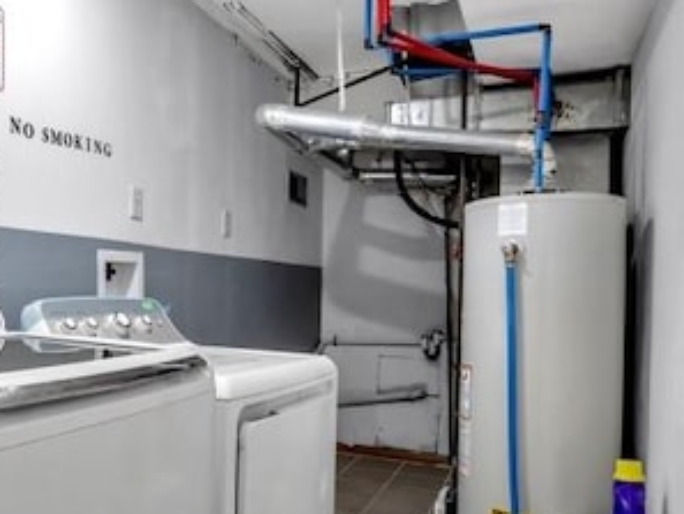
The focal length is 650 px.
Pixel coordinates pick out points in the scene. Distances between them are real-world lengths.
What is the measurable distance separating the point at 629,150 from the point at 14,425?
2.69m

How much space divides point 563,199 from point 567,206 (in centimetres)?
3

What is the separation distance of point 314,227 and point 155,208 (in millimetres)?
2072

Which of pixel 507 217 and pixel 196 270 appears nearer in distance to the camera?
pixel 507 217

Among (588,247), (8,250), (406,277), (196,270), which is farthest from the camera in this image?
(406,277)

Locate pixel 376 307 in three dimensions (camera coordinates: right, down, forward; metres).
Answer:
(0.20, 0.36, 4.66)

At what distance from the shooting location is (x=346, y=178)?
4582mm

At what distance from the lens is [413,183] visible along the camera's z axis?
4379 millimetres

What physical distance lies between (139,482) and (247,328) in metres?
2.43

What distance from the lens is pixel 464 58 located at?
2981mm

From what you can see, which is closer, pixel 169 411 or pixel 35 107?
pixel 169 411

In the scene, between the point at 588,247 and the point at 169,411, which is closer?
the point at 169,411

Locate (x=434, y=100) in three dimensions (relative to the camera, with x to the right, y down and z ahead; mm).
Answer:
(394, -729, 3296)

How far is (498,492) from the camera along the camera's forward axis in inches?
91.3

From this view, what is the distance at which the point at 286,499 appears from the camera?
1.66m

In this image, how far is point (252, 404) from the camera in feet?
4.93

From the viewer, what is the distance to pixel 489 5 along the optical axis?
2.40 metres

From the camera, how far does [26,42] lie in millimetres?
1909

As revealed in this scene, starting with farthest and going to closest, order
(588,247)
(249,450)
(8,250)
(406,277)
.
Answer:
(406,277), (588,247), (8,250), (249,450)

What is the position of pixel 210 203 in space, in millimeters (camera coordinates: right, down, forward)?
(-642, -250, 3078)

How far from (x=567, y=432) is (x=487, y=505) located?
1.21 feet

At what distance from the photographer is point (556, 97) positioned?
3.08 metres

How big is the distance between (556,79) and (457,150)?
0.51 metres
